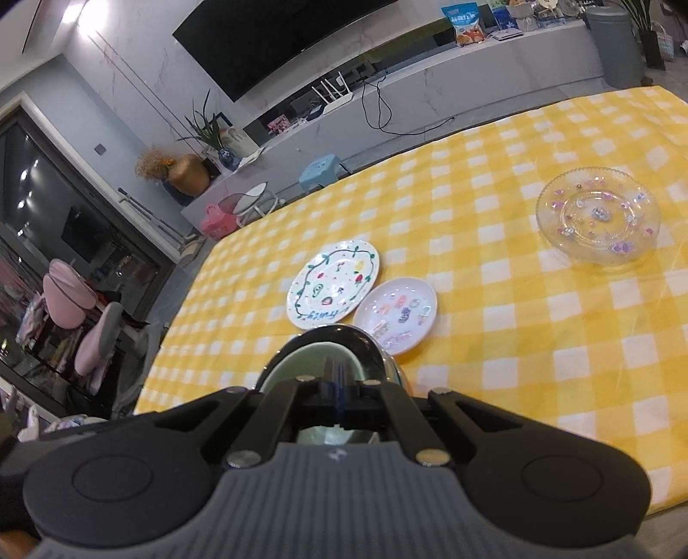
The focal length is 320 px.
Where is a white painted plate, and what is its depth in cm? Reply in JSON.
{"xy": [333, 284], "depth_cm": 44.5}
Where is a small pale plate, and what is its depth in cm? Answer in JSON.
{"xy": [398, 314], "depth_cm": 35.0}
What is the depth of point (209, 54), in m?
1.531
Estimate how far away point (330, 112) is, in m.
1.640
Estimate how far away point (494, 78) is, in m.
1.248
